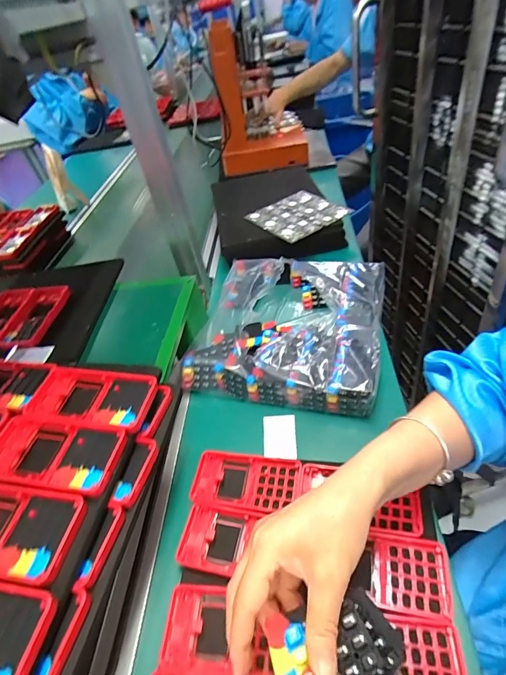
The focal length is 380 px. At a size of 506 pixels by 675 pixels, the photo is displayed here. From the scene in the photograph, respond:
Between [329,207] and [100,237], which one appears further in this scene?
[100,237]

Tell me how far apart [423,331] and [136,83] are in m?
0.75

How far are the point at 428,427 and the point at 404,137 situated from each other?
673mm

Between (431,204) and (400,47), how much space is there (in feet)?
0.93

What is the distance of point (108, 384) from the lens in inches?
15.76

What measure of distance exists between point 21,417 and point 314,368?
0.34 metres

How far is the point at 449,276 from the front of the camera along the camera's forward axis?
0.74m

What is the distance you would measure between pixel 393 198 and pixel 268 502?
2.440 ft

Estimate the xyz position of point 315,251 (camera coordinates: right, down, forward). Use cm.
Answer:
(12.6, -17.3, 76.5)

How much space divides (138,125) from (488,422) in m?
0.55

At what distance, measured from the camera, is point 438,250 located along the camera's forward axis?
2.436ft

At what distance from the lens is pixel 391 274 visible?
3.237 feet

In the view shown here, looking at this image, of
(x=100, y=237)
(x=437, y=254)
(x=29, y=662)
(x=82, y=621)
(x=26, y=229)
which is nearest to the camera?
(x=29, y=662)

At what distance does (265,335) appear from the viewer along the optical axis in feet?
1.94

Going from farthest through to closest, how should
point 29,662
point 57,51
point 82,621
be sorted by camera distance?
point 57,51
point 82,621
point 29,662

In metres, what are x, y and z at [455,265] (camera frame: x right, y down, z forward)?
(0.380, -0.135, 0.714)

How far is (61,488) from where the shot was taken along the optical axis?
1.032ft

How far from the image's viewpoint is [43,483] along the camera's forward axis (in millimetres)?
320

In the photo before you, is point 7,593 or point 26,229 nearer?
point 7,593

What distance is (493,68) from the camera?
530 millimetres

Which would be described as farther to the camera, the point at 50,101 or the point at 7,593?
the point at 50,101

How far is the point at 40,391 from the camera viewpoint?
15.92 inches

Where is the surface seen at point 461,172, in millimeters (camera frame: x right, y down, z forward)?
(344, -272, 628)
